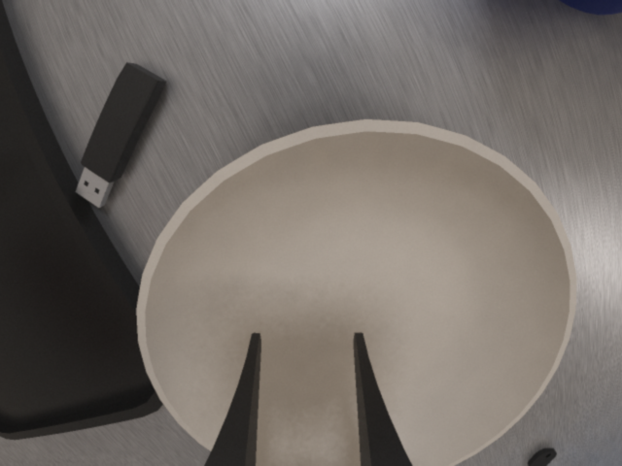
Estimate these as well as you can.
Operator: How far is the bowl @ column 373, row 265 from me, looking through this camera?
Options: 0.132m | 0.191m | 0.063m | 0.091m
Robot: 0.132m
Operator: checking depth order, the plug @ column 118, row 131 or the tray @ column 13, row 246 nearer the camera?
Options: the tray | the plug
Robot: the plug
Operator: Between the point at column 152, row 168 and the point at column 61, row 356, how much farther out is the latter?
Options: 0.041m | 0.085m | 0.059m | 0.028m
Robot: 0.028m
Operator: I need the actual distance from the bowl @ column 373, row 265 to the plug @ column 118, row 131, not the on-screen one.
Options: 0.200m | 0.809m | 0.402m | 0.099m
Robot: 0.099m
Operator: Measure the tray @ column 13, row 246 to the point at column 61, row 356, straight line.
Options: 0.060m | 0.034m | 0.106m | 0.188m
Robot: 0.060m
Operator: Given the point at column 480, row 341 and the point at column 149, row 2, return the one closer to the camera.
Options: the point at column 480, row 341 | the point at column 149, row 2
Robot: the point at column 149, row 2
